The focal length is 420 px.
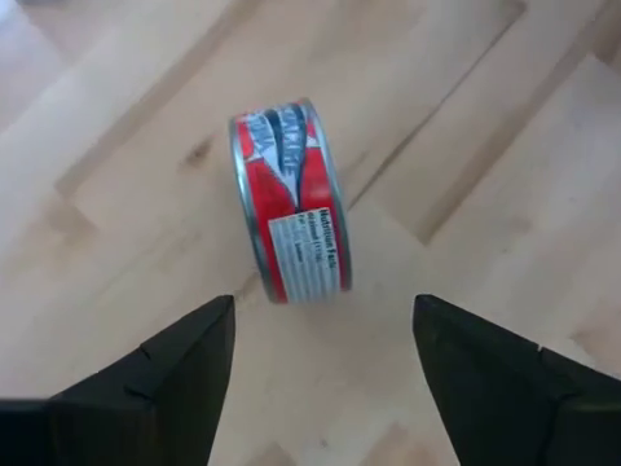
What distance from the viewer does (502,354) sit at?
0.074 metres

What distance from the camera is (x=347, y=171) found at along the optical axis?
0.234m

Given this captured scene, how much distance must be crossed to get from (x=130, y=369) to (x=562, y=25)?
0.300m

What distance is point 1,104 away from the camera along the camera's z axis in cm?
22.7

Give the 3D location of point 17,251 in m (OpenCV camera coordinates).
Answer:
(-0.158, 0.010, 0.215)

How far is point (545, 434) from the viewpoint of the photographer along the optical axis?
63 mm

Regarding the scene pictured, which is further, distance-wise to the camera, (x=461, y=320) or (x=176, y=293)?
(x=176, y=293)

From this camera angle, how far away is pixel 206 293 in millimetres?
219

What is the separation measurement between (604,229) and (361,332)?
14.7 centimetres

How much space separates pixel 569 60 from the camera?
254 mm

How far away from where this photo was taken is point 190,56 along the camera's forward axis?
0.238 metres

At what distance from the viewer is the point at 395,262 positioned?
0.228 meters

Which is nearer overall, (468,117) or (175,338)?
(175,338)

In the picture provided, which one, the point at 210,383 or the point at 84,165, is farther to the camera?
the point at 84,165

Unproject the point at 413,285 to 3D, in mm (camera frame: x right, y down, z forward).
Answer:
(55, 28, 227)

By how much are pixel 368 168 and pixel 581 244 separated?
12.4 cm

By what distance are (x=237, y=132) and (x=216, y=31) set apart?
0.402 ft

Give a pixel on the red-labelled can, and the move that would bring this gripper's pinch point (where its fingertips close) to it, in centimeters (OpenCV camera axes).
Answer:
[291,201], offset (-1.1, -3.1, 3.4)
